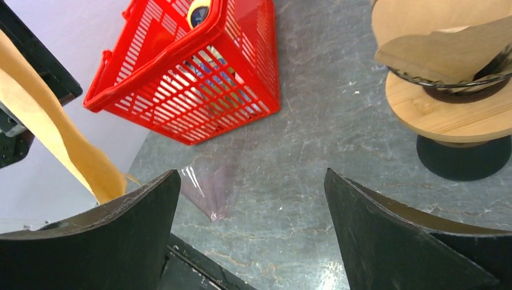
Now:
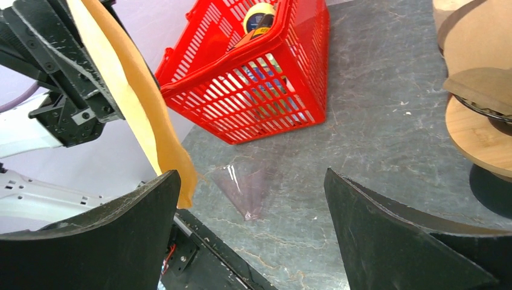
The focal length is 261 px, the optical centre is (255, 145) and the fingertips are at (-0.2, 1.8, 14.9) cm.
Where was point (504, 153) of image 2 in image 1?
[439, 119]
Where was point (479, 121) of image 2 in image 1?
[415, 91]
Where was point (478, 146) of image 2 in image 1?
[416, 115]
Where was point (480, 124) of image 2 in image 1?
[416, 94]
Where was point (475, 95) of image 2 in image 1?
[406, 64]
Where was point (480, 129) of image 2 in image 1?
[416, 99]
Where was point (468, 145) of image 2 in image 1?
[408, 116]
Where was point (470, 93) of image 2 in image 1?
[401, 64]
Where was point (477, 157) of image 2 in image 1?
[417, 126]
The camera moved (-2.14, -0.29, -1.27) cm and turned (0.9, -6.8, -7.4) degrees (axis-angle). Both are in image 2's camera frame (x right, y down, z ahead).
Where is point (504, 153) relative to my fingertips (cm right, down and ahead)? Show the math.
Match in image 1: (439, 119)
Lens distortion: small
Without the rotation = (439, 119) rotated by (-0.9, 6.8, 7.4) degrees = (491, 149)
Shift in x = 491 - 504 = -13 px
Pixels from centre = 491 - 255 = 236 px
Depth = (focal length × move right - pixels from centre × move ahead) / shift = (261 × (-2.14) - 236 × (-1.27)) / (-13) = (-558.54 - (-299.72)) / (-13) = -258.82 / (-13) = 19.9 cm
Right of the camera ≈ 19.2 cm
Down from the camera ≈ 0.6 cm
From the fingertips = (right, down, depth) - fingertips = (19.2, 0.6, 19.9) - (-0.2, 1.8, 14.9) = (19.4, -1.2, 5.0) cm
Between the fingers? no
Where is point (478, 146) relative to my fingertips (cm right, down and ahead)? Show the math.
Match in image 1: (416, 115)
Lens distortion: small, but the parallax is too slight for a reliable depth
Depth by eye ≈ 21.8 cm
Right of the camera ≈ 18.9 cm
Down from the camera ≈ 0.1 cm
From the fingertips = (right, down, depth) - fingertips = (18.9, 0.1, 21.8) - (-0.2, 1.8, 14.9) = (19.1, -1.7, 6.9) cm
Between the fingers? no
